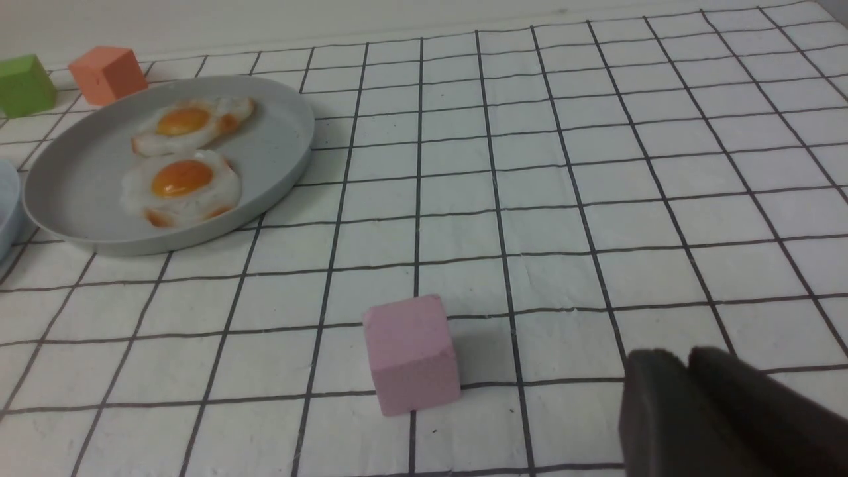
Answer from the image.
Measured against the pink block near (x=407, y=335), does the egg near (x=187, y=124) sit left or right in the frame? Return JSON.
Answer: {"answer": "left"}
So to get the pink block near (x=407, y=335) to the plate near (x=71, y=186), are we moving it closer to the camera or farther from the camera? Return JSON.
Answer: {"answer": "farther"}
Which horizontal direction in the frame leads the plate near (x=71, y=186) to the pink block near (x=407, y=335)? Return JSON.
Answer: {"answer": "right"}
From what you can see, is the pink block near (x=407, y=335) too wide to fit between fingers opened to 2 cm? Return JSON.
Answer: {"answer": true}
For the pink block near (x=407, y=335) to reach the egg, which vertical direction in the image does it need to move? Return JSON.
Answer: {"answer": "up"}
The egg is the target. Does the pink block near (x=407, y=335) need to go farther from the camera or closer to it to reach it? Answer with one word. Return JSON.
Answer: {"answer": "farther"}
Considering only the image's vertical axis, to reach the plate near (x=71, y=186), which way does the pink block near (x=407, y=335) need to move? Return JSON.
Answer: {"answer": "up"}
